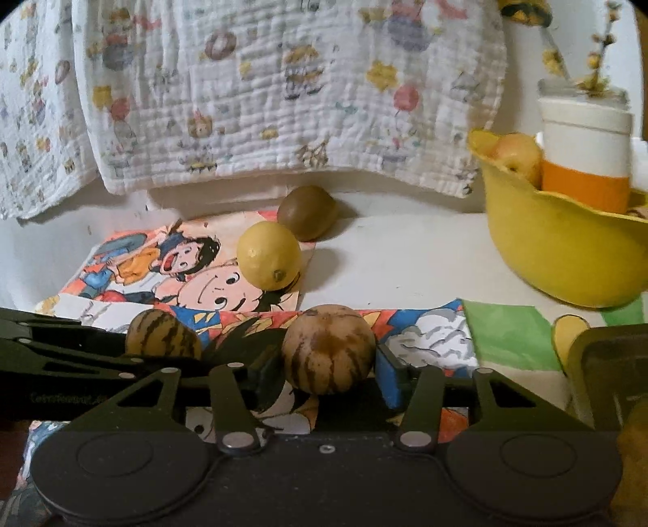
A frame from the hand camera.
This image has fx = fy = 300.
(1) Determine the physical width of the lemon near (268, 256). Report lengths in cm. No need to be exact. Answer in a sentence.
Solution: The true width of the lemon near (268, 256) is 5cm.
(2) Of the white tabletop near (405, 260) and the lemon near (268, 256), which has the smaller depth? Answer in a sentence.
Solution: Of the white tabletop near (405, 260) and the lemon near (268, 256), the camera is closer to the lemon.
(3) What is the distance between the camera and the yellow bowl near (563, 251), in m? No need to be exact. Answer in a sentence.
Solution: The yellow bowl near (563, 251) lies at roughly 0.15m from the camera.
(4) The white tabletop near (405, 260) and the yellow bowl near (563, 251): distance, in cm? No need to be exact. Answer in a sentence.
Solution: The direct distance between the white tabletop near (405, 260) and the yellow bowl near (563, 251) works out to 14cm.
